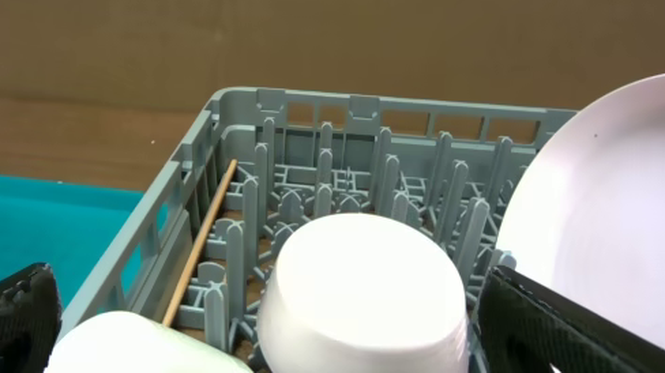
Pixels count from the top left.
Input: teleop check: sideways distance from claw to the chopstick, in mm? A rough figure will do. Return JSON. Positive means right.
Output: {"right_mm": -37}
Input: Distance the end effector must still advance to draw level with the chopstick, in mm? A rough figure will do. Return JSON.
Output: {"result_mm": 326}
